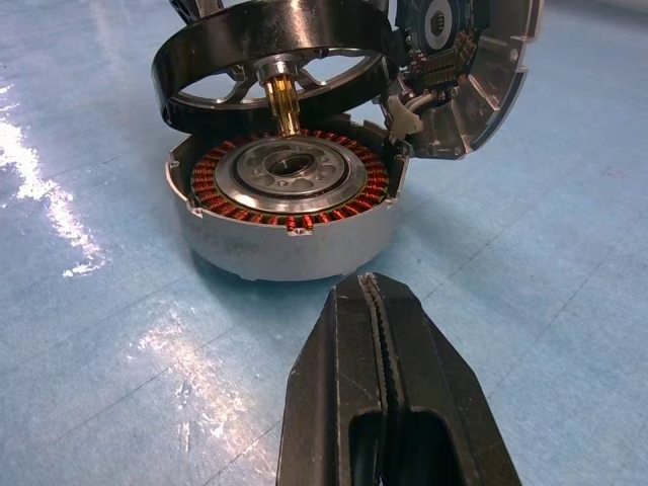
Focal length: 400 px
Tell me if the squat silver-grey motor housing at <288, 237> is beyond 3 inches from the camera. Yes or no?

yes

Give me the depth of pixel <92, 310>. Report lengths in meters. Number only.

0.153

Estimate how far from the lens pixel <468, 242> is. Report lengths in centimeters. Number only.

18.0

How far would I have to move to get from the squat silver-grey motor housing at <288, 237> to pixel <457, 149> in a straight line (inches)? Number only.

2.6

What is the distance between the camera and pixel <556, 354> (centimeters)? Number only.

13.7

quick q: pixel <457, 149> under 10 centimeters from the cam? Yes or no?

no

